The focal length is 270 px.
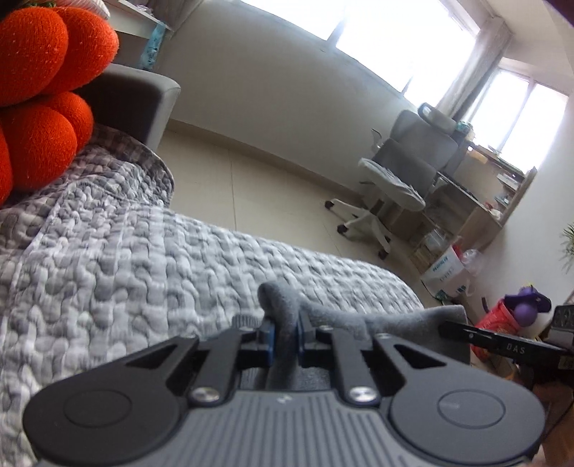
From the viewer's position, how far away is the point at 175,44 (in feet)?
4.321

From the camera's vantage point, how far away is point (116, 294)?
18.7 cm

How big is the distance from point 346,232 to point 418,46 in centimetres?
183.2

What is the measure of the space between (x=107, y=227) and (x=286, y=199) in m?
1.475

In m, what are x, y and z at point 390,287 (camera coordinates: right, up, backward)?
(0.191, -0.063, -0.452)

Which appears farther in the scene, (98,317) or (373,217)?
(373,217)

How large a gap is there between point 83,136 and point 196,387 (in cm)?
40.1

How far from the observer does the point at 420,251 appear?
1.900m

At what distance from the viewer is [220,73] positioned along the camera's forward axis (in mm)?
1543

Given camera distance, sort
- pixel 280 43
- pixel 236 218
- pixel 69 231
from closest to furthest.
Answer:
1. pixel 69 231
2. pixel 236 218
3. pixel 280 43

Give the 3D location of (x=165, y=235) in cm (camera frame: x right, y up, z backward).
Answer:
(-13.2, 1.9, -27.8)

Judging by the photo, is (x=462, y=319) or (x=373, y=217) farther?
(x=373, y=217)

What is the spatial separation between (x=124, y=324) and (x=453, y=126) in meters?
2.191

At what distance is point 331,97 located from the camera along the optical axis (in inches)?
71.20

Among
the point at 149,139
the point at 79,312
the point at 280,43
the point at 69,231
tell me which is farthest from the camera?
the point at 280,43

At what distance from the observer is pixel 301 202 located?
177.3 cm

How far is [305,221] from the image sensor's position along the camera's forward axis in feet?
5.123

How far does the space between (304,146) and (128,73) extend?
1.825 meters

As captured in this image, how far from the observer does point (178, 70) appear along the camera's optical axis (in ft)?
4.767

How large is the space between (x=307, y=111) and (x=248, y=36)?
29.54 inches

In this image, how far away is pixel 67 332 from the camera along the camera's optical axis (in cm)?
14.1

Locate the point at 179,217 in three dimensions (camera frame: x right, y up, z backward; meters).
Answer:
(-0.138, 0.046, -0.334)

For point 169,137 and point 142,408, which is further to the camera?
point 169,137
